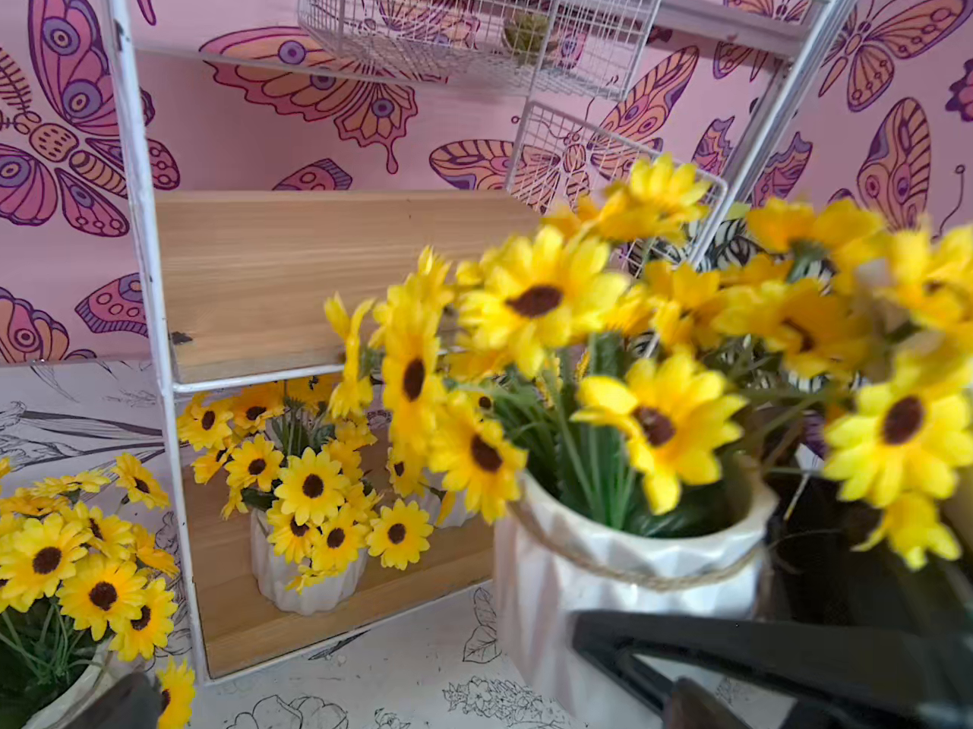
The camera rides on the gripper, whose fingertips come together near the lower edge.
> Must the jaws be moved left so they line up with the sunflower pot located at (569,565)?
no
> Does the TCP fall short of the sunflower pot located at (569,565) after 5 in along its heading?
no
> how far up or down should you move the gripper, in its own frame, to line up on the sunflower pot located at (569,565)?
down 0.8 in
